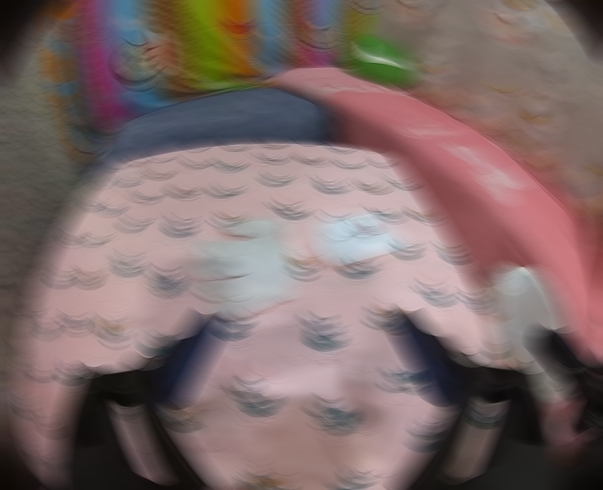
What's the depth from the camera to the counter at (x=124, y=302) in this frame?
7.7 inches
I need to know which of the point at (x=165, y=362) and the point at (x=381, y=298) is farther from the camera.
the point at (x=381, y=298)
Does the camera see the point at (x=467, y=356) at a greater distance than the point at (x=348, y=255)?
nope
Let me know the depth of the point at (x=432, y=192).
18.4 inches
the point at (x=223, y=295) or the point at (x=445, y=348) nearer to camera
the point at (x=445, y=348)
